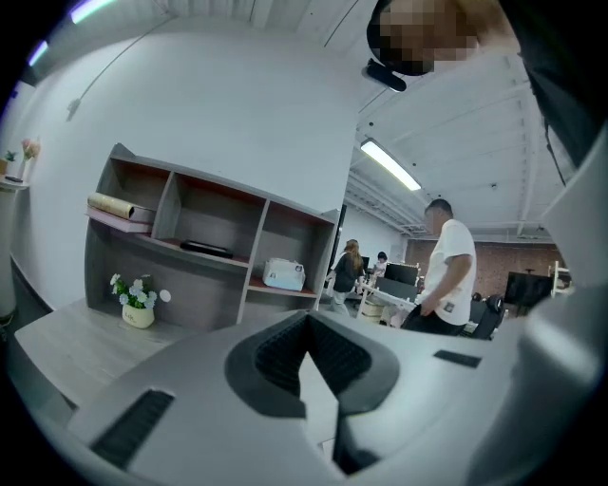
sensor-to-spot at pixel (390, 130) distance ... 136cm
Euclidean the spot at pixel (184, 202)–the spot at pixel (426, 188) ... 345cm
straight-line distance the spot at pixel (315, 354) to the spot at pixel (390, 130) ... 225cm
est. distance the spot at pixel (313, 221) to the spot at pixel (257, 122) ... 48cm
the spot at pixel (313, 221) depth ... 54cm
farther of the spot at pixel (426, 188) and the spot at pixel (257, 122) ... the spot at pixel (426, 188)
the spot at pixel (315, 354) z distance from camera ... 9cm
